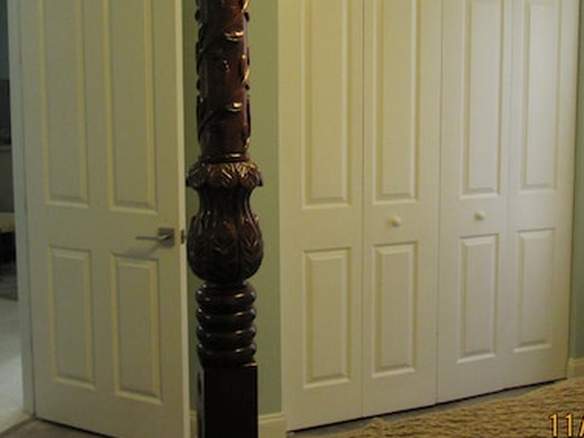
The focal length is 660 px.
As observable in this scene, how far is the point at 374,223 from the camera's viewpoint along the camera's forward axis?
2764 mm

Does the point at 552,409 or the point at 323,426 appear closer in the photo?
the point at 552,409

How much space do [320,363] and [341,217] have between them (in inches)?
24.2

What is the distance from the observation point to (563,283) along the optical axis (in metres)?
3.06

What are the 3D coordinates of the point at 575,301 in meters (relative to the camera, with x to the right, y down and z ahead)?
(1.35, 0.40, 3.07)

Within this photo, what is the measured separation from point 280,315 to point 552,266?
4.32ft

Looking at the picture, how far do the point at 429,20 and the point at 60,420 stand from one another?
2245mm

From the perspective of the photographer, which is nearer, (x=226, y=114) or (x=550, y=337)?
(x=226, y=114)

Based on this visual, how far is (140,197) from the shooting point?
256cm

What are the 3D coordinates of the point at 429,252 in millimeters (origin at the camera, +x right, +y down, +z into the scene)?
(599, 146, 2846)

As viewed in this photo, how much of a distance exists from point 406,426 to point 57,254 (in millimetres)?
1858

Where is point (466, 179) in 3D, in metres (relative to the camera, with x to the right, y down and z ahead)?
(0.77, -0.17, 2.84)

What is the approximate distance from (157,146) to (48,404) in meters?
1.20

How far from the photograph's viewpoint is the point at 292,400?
110 inches

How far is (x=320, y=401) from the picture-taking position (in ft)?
9.29

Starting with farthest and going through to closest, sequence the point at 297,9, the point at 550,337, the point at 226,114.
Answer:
the point at 550,337 > the point at 297,9 > the point at 226,114

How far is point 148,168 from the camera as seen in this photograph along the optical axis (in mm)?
2524

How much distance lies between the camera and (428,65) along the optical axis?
8.89ft

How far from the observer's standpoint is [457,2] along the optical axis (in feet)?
8.85

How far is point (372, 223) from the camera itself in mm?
2762

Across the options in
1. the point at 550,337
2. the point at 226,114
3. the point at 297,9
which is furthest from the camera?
the point at 550,337

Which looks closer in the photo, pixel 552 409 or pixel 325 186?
pixel 552 409

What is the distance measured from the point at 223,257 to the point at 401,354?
1881 millimetres
